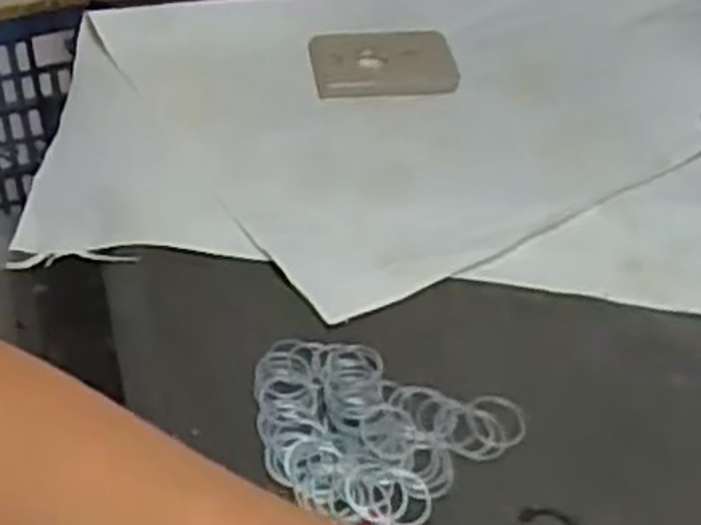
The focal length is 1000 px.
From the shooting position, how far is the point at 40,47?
0.824 metres

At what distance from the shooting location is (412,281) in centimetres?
45.9

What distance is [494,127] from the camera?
1.768ft

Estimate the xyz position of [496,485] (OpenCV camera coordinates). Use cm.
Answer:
(5.1, 8.2, 40.6)

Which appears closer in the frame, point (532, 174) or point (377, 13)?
point (532, 174)

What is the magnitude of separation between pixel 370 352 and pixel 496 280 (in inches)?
2.79

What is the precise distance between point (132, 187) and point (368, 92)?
145 mm

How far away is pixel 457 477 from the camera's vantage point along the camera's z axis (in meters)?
0.405

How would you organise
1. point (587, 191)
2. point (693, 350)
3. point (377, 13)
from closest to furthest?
1. point (693, 350)
2. point (587, 191)
3. point (377, 13)

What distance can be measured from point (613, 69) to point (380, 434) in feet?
0.898

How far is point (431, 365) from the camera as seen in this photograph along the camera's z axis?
0.435 m

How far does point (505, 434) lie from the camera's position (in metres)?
0.417

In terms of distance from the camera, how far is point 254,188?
491 mm

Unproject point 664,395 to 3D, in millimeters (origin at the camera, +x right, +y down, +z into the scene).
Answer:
(120, 50, 439)

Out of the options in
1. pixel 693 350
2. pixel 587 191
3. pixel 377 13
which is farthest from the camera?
pixel 377 13

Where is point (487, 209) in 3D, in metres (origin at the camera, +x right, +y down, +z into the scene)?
(0.061, -0.026, 0.493)

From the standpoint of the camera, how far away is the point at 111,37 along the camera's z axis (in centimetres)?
56.4

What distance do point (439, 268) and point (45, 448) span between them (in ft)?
0.777

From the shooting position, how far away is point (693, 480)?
418 mm

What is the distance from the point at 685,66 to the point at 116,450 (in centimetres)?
41.5

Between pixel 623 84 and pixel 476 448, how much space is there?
24.9 cm

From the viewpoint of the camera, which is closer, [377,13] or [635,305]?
[635,305]
